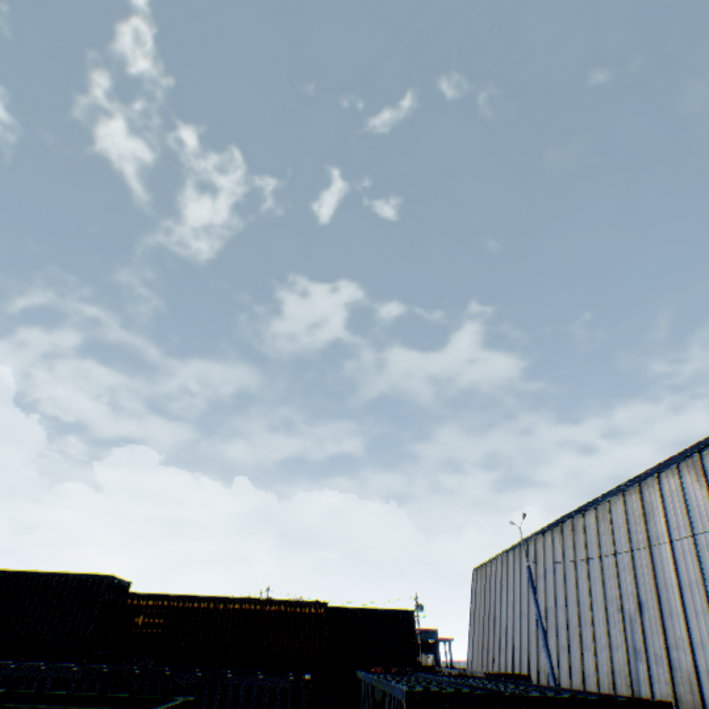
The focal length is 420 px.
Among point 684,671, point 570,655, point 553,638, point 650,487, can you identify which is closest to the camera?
point 684,671

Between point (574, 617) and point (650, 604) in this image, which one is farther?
point (574, 617)

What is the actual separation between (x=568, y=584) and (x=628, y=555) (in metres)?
6.46

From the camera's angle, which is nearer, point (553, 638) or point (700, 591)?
point (700, 591)

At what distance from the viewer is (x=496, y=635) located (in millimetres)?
37636

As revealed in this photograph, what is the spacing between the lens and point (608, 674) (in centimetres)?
2295

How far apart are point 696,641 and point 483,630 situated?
26372 mm

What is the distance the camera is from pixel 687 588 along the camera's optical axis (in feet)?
63.3

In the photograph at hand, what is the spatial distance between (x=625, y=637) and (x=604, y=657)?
2.25m

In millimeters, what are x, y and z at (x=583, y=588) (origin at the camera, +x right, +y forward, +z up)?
(13549, 26745, -13918)

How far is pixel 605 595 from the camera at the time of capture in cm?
2454

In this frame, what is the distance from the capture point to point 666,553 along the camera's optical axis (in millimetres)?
20893

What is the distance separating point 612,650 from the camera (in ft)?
75.6

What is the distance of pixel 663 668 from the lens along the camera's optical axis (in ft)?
64.3

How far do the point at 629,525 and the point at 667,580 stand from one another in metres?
3.64

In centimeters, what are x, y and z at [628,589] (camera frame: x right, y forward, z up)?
(1380, 2288, -1189)

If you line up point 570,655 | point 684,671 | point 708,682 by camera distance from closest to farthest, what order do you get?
point 708,682 < point 684,671 < point 570,655

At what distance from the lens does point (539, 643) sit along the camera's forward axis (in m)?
30.3

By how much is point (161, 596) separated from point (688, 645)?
25851 mm

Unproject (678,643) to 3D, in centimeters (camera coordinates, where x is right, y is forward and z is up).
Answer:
(1352, 1914, -1212)

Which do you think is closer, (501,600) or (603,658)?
(603,658)

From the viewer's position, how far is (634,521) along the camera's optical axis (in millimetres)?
23526

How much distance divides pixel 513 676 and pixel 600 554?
8390 mm
